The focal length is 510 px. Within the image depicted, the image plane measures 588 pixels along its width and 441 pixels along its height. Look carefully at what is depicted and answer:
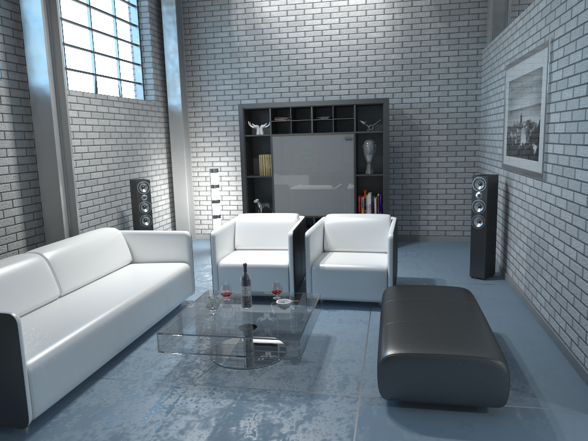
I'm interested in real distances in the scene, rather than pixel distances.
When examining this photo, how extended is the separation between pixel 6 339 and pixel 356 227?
10.4 feet

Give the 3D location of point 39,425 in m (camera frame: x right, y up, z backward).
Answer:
(-1.35, -1.09, -2.69)

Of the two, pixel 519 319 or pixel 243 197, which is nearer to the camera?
pixel 519 319

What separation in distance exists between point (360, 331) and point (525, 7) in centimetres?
490

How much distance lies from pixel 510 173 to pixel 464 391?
2.91m

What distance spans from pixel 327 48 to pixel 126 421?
5536mm

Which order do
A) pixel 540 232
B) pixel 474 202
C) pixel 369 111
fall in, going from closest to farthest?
pixel 540 232 → pixel 474 202 → pixel 369 111

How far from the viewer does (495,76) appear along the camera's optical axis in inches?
224

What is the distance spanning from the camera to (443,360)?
2.64m

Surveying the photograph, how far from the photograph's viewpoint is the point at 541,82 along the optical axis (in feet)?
12.7

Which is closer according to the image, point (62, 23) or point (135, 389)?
point (135, 389)

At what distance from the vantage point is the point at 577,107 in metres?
3.14

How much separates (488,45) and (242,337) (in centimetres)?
489

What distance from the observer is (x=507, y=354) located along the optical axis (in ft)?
11.2

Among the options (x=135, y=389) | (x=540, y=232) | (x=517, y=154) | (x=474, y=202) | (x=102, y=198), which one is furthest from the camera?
(x=102, y=198)

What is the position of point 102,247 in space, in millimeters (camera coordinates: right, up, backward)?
(-1622, -226, -4313)

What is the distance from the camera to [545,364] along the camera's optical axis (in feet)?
10.6

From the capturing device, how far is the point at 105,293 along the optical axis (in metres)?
3.72

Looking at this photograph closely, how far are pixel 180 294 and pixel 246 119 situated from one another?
3112mm

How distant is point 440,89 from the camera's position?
6.69m

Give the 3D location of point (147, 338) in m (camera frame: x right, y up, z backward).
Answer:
(-1.10, -0.89, -3.85)

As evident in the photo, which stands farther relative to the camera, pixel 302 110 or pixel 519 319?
pixel 302 110

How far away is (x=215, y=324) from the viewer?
3.26 meters
